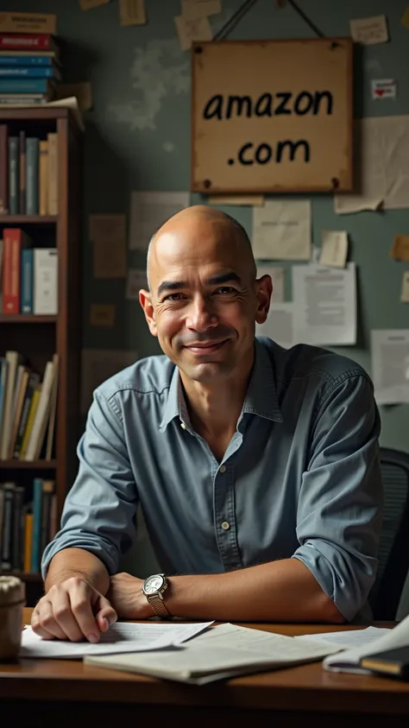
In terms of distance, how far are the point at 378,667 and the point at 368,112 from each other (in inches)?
95.4

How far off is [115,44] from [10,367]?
1.23 meters

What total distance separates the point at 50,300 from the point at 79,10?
1.10 meters

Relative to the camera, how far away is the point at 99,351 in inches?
124

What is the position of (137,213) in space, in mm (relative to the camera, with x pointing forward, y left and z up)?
(3154, 238, 534)

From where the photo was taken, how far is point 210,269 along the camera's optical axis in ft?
5.45

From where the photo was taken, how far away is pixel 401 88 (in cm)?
307

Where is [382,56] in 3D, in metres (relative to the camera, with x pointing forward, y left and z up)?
(3.08, -0.62, 1.07)

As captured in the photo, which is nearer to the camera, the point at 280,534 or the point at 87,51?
the point at 280,534

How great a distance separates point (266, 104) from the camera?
3088 millimetres

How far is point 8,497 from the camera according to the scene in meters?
2.90

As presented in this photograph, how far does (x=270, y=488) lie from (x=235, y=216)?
62.8 inches

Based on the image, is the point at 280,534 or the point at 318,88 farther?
the point at 318,88

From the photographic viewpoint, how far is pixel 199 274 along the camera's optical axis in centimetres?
166

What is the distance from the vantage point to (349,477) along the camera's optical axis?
61.9 inches

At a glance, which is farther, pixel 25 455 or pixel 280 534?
pixel 25 455

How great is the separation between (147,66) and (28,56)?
0.43 metres

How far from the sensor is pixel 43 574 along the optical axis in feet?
5.35

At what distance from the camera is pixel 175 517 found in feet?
5.81

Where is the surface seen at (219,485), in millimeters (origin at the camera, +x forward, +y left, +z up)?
(1718, -29, -236)

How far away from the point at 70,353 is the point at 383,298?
109 centimetres
